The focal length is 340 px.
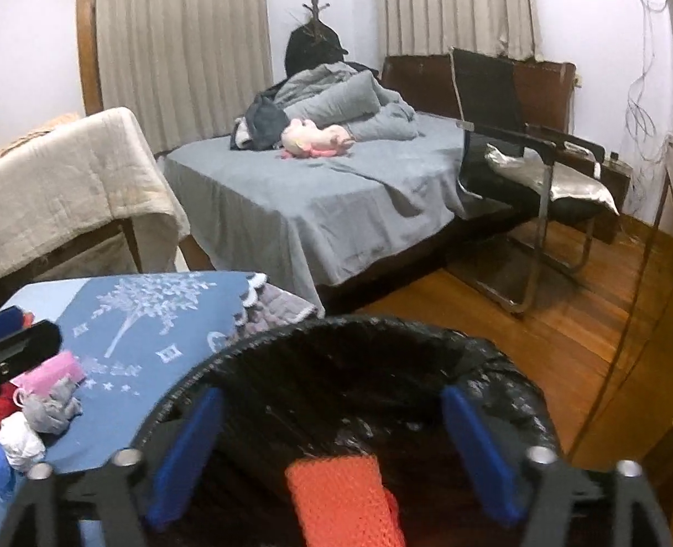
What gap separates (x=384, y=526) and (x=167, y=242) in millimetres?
760

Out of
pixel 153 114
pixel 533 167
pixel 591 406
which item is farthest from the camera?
pixel 153 114

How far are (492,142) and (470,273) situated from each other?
547 mm

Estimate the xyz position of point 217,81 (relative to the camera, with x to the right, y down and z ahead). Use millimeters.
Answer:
(-982, -1622, 2384)

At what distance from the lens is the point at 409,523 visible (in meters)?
0.272

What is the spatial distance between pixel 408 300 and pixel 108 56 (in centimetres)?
267.8

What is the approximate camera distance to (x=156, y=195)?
2.231 ft

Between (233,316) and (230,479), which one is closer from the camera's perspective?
(230,479)

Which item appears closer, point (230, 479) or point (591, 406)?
point (230, 479)

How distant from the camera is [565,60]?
155.8 cm

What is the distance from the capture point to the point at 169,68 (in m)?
2.084

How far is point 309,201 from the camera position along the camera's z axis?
910mm

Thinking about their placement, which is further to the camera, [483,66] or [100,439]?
[483,66]

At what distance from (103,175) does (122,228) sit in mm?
184

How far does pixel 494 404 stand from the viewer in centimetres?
23.6

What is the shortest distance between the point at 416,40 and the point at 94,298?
9.902ft

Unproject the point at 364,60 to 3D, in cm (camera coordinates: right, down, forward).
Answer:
(28.6, -215.9, 293.3)

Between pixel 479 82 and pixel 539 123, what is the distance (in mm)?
1187

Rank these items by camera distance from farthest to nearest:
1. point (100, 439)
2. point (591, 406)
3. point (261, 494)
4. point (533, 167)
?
point (533, 167), point (591, 406), point (261, 494), point (100, 439)

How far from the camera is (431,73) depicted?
2.434 meters

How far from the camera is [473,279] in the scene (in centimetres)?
127.1

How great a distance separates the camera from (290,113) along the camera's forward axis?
5.391 feet

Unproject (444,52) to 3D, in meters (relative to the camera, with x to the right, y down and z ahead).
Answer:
(0.873, -1.812, 2.244)
